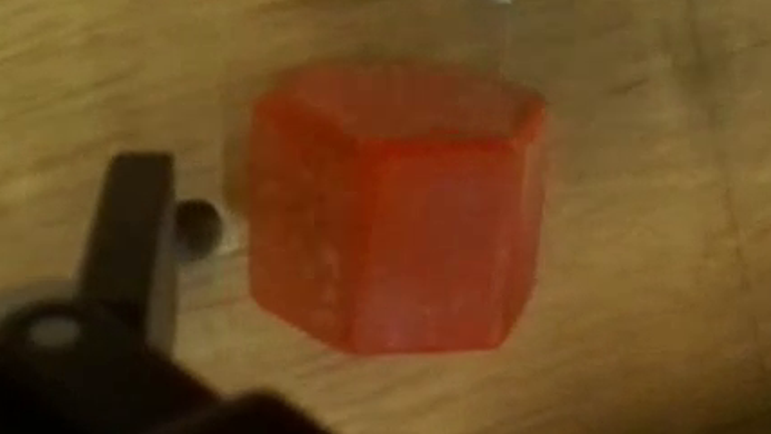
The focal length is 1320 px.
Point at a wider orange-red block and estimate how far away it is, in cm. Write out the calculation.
Position in the image: (394, 150)
Endpoints: (245, 204), (540, 212)
Apparent size = √((540 − 245)² + (212 − 204)²) = 295 px
Physical size ≈ 3.7 cm
Depth = focal length × physical size ÷ apparent size = 1320 × 3.7 ÷ 295 = 16.6 cm
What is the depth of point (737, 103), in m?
0.200
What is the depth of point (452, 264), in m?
0.160
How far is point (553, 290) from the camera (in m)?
0.204
